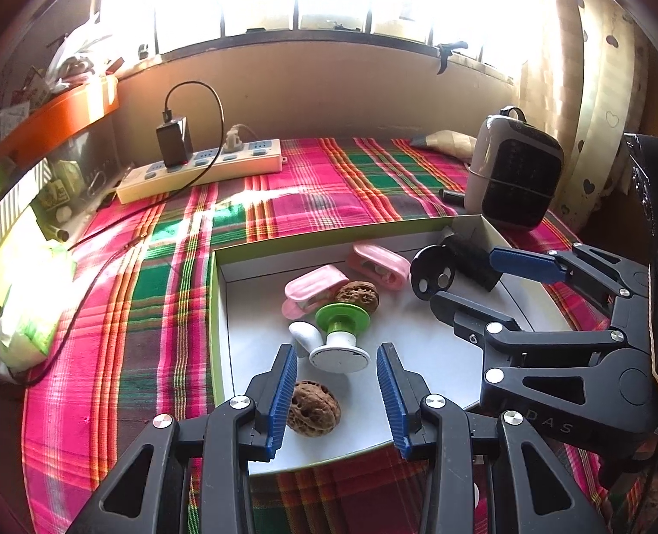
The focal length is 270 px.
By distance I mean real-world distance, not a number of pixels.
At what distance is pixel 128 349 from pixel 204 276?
0.089m

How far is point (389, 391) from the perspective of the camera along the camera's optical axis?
87 millimetres

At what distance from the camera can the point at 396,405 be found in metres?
0.076

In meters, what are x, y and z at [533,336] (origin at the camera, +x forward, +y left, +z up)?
(0.084, -0.085, -0.028)

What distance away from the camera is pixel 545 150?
0.194 meters

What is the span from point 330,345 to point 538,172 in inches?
11.18

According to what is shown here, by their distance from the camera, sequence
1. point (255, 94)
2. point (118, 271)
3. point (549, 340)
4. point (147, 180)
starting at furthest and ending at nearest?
point (255, 94), point (147, 180), point (118, 271), point (549, 340)

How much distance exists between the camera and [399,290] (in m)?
0.201

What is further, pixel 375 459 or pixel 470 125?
pixel 470 125

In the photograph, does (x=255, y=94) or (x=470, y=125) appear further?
(x=470, y=125)

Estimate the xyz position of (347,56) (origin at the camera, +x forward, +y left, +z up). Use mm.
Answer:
(395, -33, 411)

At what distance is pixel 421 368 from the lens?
0.157 meters

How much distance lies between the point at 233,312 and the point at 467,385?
0.171 meters

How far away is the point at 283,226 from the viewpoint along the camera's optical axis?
0.823ft

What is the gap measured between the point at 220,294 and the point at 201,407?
0.250 ft

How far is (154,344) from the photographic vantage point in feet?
0.527

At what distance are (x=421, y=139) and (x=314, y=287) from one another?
418 mm

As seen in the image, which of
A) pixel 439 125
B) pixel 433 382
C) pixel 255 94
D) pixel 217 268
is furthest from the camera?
pixel 439 125

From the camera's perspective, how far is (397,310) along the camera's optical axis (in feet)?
0.618

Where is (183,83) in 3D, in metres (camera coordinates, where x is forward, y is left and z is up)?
(0.268, 0.206, 0.263)

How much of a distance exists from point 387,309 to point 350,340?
59 millimetres

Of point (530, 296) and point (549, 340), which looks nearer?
point (549, 340)

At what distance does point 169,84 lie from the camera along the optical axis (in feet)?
1.163
